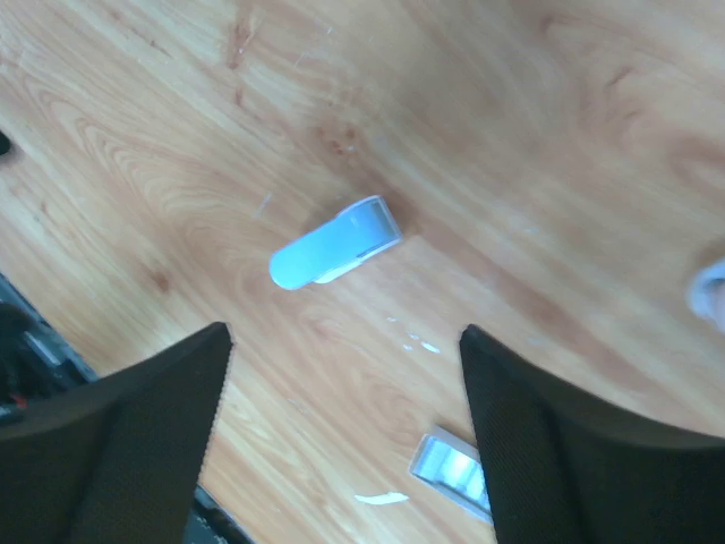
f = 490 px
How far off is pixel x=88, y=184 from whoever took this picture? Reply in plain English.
Pixel x=88, y=184 sits 14.2 in from the camera.
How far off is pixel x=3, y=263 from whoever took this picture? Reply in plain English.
Pixel x=3, y=263 sits 16.6 in from the camera.
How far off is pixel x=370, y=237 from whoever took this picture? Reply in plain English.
Pixel x=370, y=237 sits 9.5 in from the camera.
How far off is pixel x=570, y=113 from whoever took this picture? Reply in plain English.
Pixel x=570, y=113 sits 8.7 in from the camera.
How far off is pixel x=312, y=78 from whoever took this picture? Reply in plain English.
Pixel x=312, y=78 sits 10.7 in from the camera.
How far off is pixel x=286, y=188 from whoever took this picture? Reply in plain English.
Pixel x=286, y=188 sits 11.5 in from the camera.
